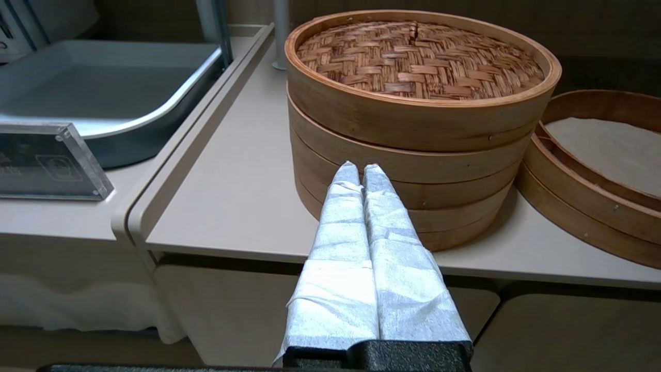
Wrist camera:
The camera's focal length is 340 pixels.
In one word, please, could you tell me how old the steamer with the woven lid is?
Unknown

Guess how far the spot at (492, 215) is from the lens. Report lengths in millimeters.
The depth is 349 mm.

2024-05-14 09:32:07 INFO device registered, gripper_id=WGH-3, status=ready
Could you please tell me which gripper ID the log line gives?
It is WGH-3.

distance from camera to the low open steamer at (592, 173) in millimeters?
324 mm.

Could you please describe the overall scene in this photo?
A tall, round bamboo steamer with a woven lid stands on a pale counter, with a lower, open round steamer to its right. On the left there is a shallow rectangular tray with a small clear sign holder in front of it. Two gripper fingers wrapped in whitish tape reach in from the bottom of the view.

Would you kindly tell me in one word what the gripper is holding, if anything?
Nothing

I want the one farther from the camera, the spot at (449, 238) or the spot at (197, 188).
The spot at (197, 188), by depth.

